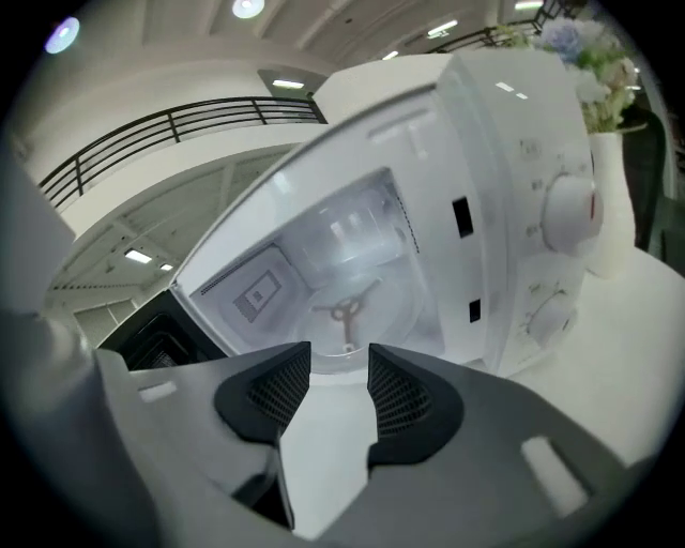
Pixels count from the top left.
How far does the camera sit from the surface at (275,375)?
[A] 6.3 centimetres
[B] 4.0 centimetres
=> [A] 6.3 centimetres
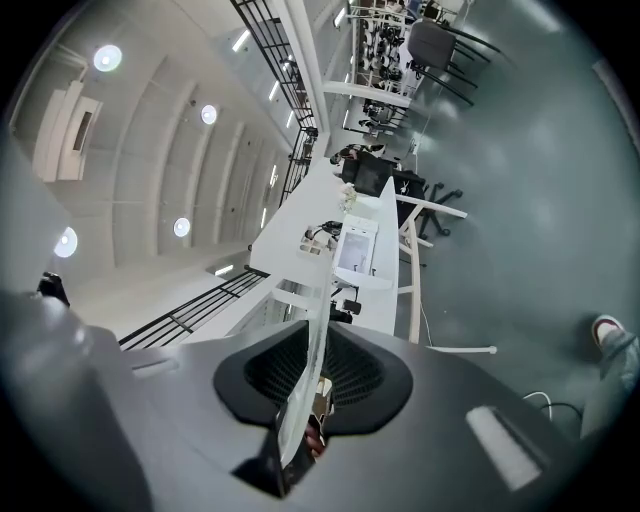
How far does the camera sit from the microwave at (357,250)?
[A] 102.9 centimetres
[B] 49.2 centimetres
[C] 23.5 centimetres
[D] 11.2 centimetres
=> [A] 102.9 centimetres
